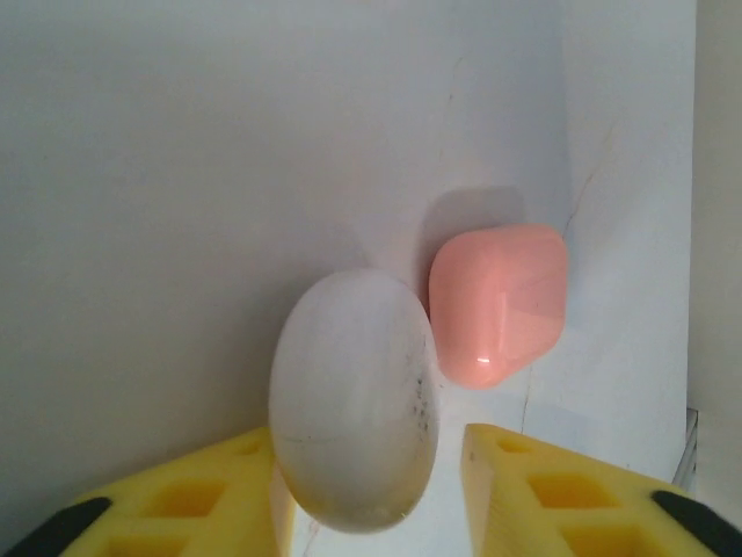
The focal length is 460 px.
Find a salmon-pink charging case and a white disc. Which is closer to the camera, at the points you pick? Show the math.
Salmon-pink charging case: pixel (499, 296), depth ~ 12.0 cm
White disc: pixel (354, 406), depth ~ 6.9 cm
Compare the depths: 6.9 < 12.0
Closer: white disc
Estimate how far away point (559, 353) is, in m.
0.199
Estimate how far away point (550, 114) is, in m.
0.172
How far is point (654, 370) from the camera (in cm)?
33.2
